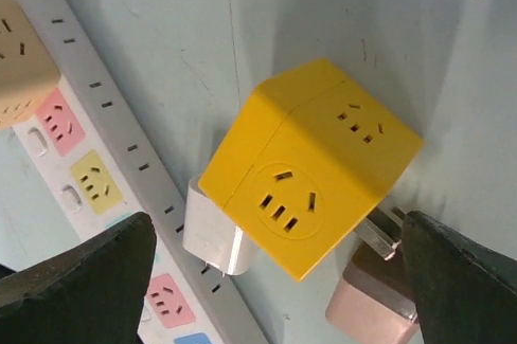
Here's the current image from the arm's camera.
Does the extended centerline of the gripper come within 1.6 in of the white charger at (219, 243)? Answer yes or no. No.
